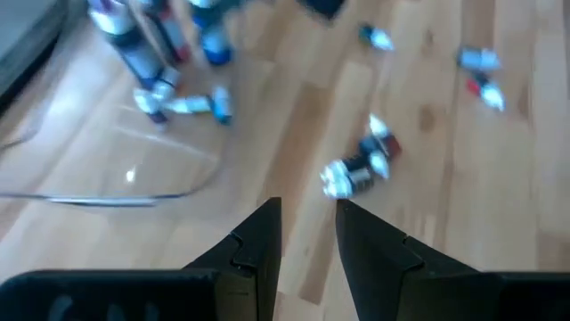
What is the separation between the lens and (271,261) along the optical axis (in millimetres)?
75

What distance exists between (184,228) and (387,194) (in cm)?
20.9

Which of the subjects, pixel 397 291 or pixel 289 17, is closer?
pixel 397 291

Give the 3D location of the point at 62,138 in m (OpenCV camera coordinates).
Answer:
(-0.259, -0.028, 0.330)

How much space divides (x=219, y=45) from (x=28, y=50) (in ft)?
0.819

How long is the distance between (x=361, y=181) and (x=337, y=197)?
1.15 inches

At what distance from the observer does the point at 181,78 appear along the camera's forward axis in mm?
360

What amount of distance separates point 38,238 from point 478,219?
0.440m

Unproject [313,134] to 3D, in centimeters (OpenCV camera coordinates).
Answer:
(3.0, -3.3, 32.8)

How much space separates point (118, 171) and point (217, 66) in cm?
17.3

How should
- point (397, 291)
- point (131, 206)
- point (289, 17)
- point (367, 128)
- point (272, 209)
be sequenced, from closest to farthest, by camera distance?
point (397, 291) < point (272, 209) < point (131, 206) < point (367, 128) < point (289, 17)

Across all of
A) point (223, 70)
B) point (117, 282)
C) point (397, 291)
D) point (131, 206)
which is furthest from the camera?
point (223, 70)

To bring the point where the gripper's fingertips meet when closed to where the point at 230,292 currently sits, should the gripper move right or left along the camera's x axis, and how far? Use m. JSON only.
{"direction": "left", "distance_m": 0.018}

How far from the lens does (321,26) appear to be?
394 mm

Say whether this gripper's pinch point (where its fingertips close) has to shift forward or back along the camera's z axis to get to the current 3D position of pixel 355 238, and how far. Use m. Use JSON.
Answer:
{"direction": "back", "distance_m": 0.025}

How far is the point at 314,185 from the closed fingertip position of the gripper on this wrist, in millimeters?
194

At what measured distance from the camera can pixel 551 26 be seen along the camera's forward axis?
0.389m

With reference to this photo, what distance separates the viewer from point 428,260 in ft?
0.203

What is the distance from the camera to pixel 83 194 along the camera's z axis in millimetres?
302

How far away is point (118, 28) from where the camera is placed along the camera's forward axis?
272mm

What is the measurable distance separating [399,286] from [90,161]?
354mm

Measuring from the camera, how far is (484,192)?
0.298 m

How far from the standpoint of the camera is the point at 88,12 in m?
0.408

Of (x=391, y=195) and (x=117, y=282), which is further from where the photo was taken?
(x=391, y=195)

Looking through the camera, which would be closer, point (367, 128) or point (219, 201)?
point (219, 201)

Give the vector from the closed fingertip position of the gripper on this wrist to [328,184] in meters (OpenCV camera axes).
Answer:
(0.032, 0.003, 0.191)

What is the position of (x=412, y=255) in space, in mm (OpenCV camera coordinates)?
(28, 21, 65)
